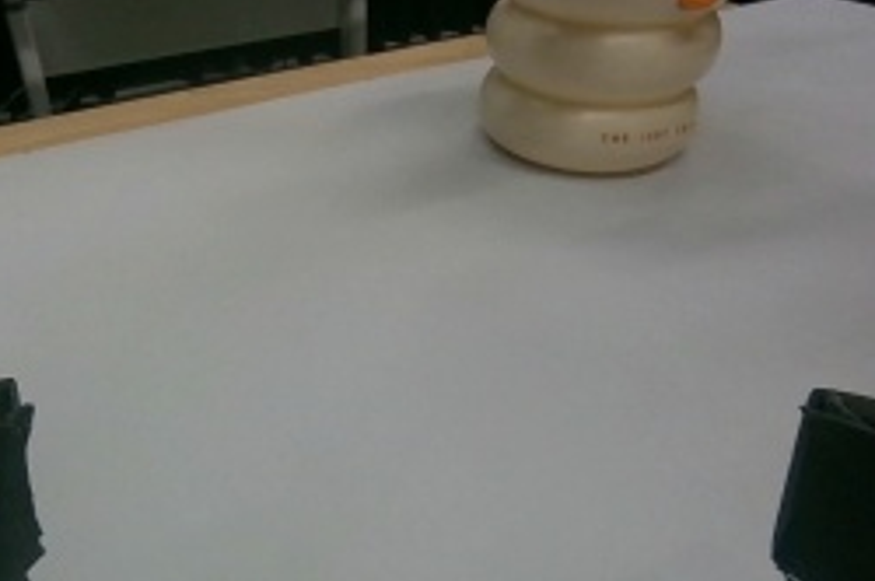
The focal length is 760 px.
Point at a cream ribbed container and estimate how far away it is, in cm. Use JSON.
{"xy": [603, 29], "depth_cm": 31.0}
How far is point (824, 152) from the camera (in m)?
0.37
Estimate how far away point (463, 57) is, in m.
0.53
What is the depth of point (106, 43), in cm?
163.2
